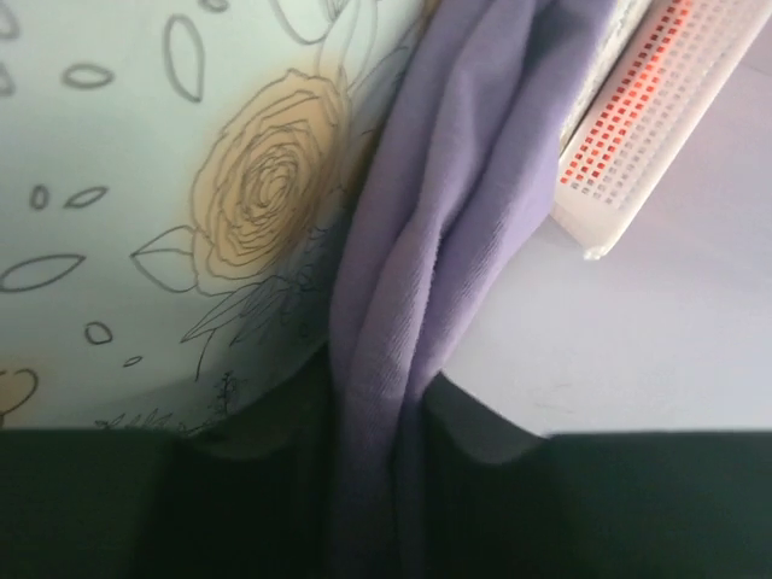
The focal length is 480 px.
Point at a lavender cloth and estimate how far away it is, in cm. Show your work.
Location: (460, 187)
Endpoints: (346, 243), (485, 292)
Size in the image = sqrt((485 - 346)**2 + (292 - 243)**2) = 147 px
Real size ~ 3.2 cm
Depth = focal length * real size / size in the image = 480 * 3.2 / 147 = 10.4 cm
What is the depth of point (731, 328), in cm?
71.2
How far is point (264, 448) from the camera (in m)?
0.066
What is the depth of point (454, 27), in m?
0.095
